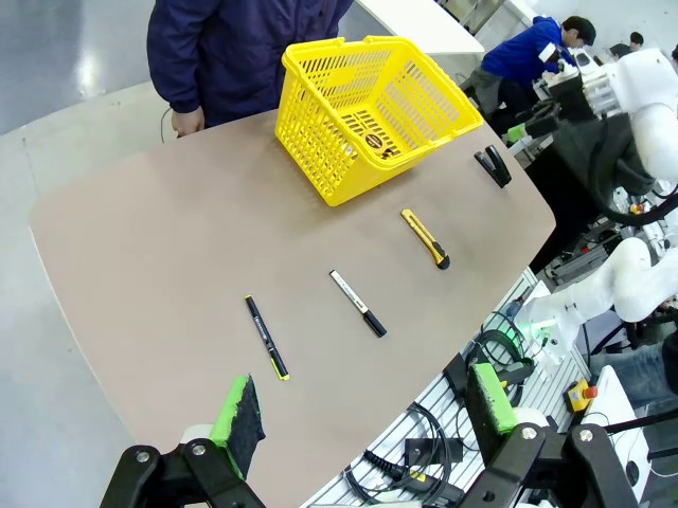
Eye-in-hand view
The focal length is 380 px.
Q1. Compute the depth of point <403, 365> in camera coordinates. (Unit: mm) Roughly is fine.
A1. 625 millimetres

Q2. Check whether point <109, 245> lies at a greater depth than point <416, 183>. Return a boolean.
A2. False

Q3. what depth is point <239, 123> at
(Unit: mm) Roughly is fine.
A3. 679 millimetres

Q4. Along the optical axis, what's the offset from point <323, 381> to point <393, 231> (mm)? Roughly is fine.
A4. 179 millimetres

Q5. I want to know how far point <213, 38> is from the camera. (Unit: mm) Roughly is fine.
A5. 684 millimetres

Q6. Not the pixel distance, the real one: how far is point <416, 183> from point <403, 365> (mm)? Roughly is fine.
A6. 401 millimetres

